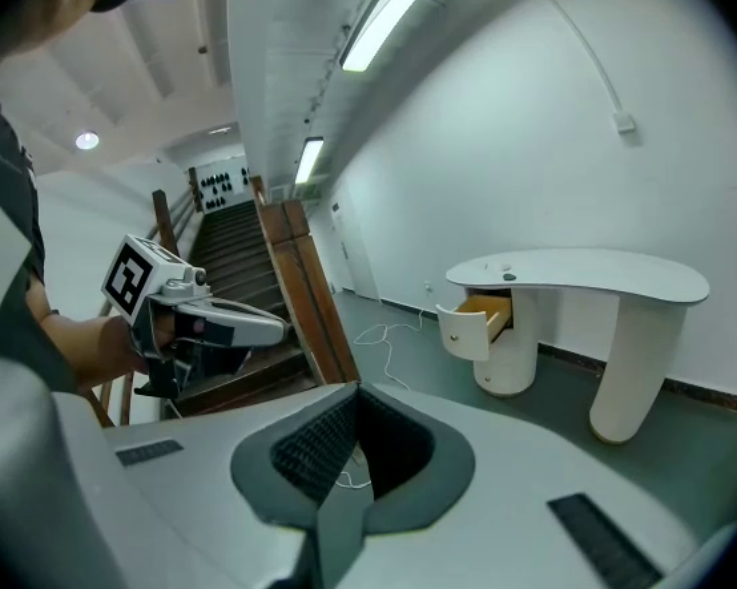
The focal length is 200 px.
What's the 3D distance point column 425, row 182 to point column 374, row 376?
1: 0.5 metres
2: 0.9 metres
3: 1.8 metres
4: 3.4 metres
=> 3: 1.8 metres
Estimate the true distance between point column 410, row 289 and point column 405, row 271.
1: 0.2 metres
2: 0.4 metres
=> 1: 0.2 metres
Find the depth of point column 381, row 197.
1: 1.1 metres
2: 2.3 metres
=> 2: 2.3 metres
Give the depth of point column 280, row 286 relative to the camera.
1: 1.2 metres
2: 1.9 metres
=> 2: 1.9 metres
